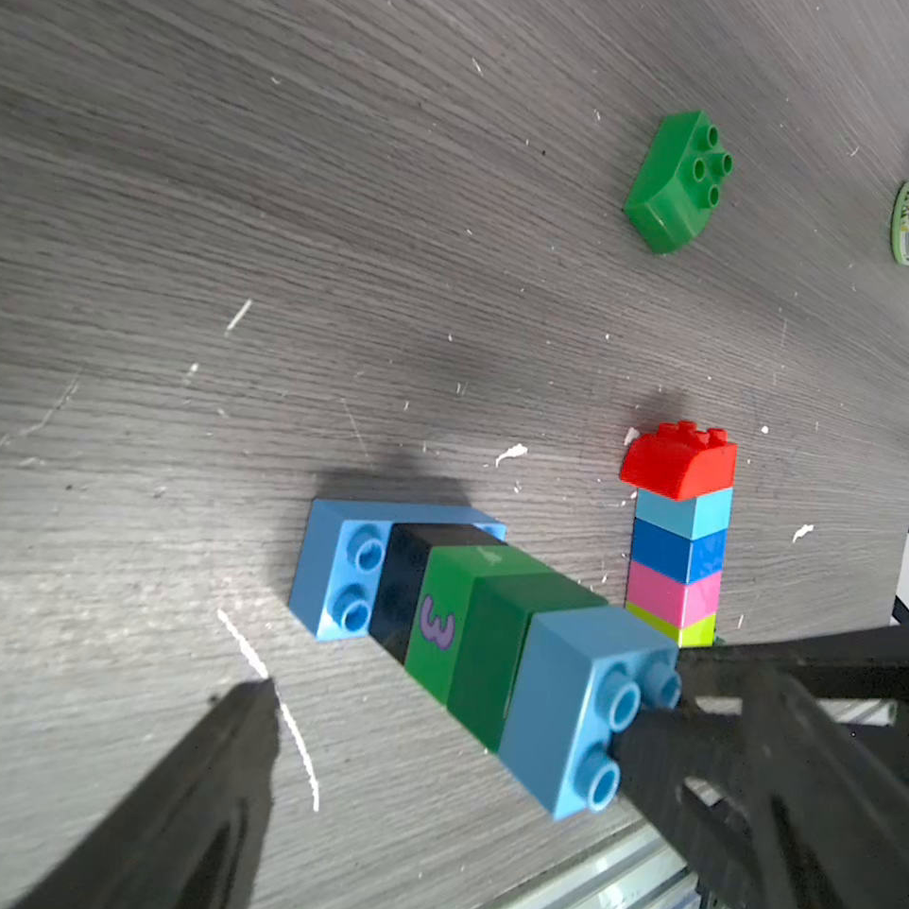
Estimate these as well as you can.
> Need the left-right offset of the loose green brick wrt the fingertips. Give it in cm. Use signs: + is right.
7.0
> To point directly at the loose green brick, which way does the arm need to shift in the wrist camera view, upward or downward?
up
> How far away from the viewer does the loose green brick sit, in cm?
25.7
